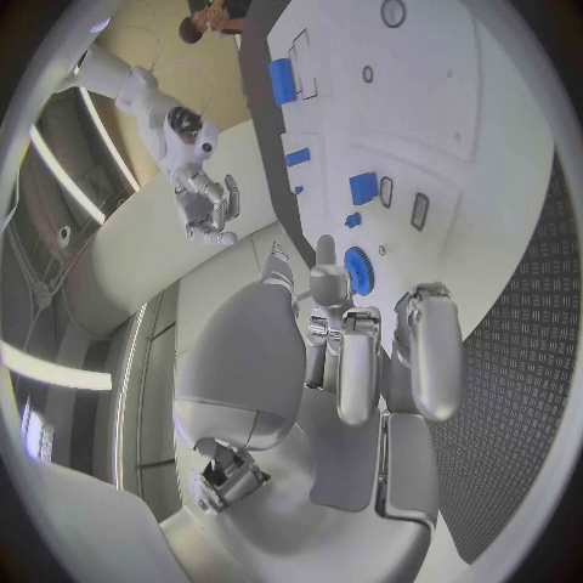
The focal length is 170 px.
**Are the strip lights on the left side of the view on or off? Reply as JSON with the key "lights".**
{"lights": "on"}

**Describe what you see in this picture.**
A wide-angle view shows a silver robotic hand near a white surface with blue parts and dark outlines on it, while a white robot with a similar hand and part of a person appear toward the upper left.

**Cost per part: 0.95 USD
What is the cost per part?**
0.95 USD

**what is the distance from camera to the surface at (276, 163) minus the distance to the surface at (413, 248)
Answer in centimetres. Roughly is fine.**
by 32 centimetres

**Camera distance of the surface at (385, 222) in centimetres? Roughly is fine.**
Close to 15 centimetres.

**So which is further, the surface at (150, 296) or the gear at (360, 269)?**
It would be the surface at (150, 296).

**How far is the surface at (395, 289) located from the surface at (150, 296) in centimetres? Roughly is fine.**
Roughly 188 centimetres in a straight line.

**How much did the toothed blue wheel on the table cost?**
I can't tell its cost from the picture.

